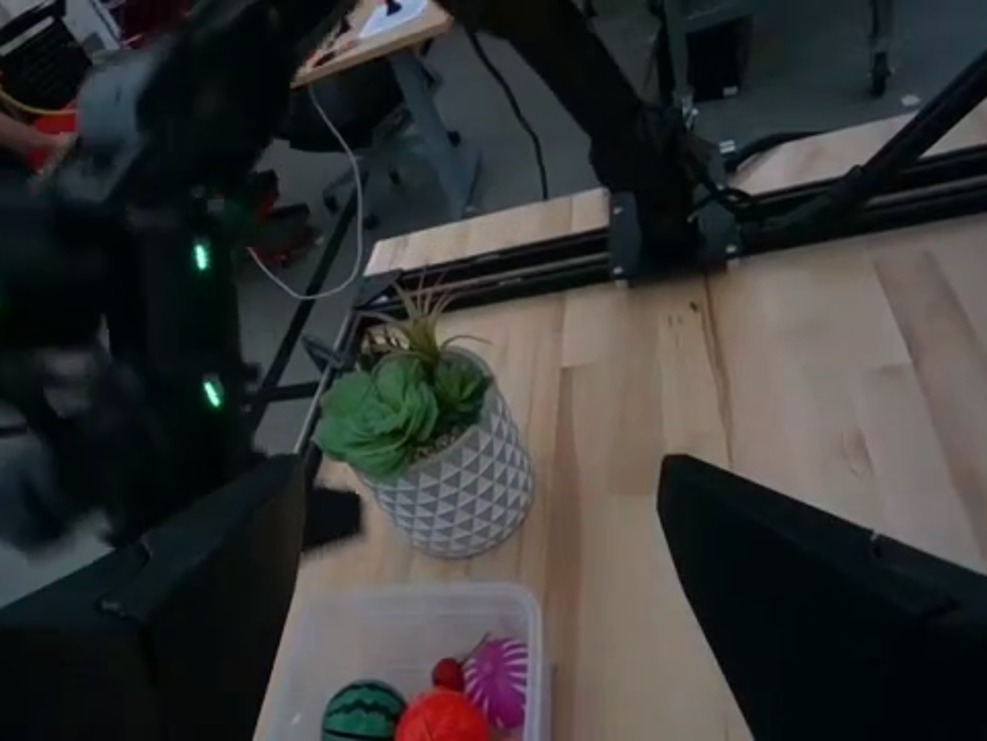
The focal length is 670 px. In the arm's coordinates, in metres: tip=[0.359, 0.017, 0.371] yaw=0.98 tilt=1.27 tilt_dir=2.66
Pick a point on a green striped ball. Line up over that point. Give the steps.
Green striped ball: at (364, 709)
Where the gripper would land: below the image
Gap right in the image ≈ -0.172 m
Gap up in the image ≈ 0.129 m
Image right, in the arm's axes = (cos(yaw), sin(yaw)) = (cos(0.98), sin(0.98)) = (0.557, 0.830)
Image up, in the arm's axes = (-sin(yaw), cos(yaw)) = (-0.830, 0.557)
Move = gap right × image right + gap up × image up = -0.172 × (0.557, 0.830) + 0.129 × (-0.830, 0.557) = (-0.203, -0.071) m
New position = tip + move = (0.359, 0.017) + (-0.203, -0.071) = (0.156, -0.054) m
Length of the move = √((-0.203)² + (-0.071)²) = 0.215 m
Already lined up (within 0.02 m)? 0.215 ≥ 0.02, so no
